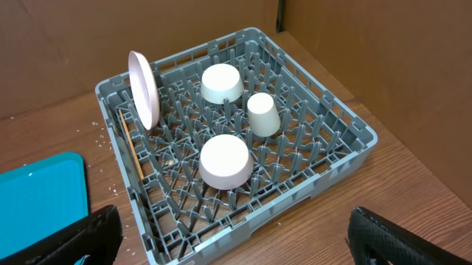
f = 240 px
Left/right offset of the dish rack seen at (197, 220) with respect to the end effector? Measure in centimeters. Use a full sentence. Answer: Relative to the jaws, the side-to-side position of the dish rack seen at (197, 220) is 7.9 centimeters to the left.
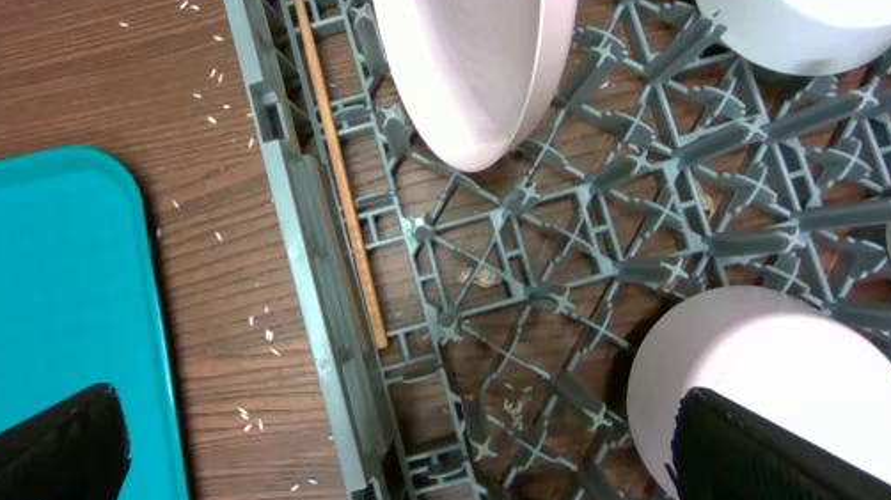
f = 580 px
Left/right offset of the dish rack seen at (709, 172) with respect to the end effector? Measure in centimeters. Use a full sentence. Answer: Relative to the jaws, the side-to-side position of the dish rack seen at (709, 172) is 17.6 centimeters to the right.
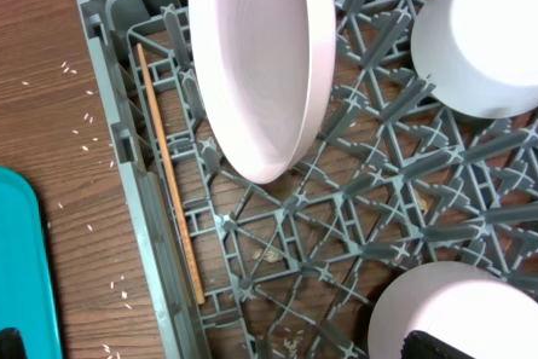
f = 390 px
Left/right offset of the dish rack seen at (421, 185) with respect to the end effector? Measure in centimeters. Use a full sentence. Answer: Relative to the jaws, the side-to-side position of the dish rack seen at (421, 185) is 17.6 centimeters to the right.
